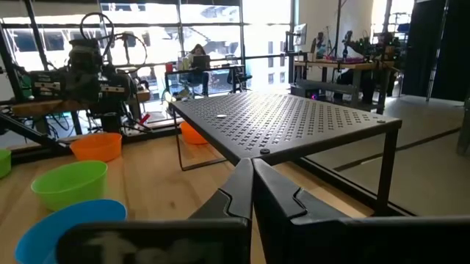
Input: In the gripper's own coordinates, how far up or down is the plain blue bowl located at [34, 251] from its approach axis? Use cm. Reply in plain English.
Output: In the gripper frame, the vertical correction needed to align with the plain blue bowl located at [34, 251] is 18.7 centimetres down.
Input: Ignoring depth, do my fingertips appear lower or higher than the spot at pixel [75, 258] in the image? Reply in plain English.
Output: The fingertips are higher in the image.
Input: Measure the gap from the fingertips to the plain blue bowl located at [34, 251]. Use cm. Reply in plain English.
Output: From the fingertips, the distance to the plain blue bowl located at [34, 251] comes to 34.2 centimetres.
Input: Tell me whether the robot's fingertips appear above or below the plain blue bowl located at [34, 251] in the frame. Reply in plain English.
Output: The robot's fingertips appear above the plain blue bowl located at [34, 251] in the frame.
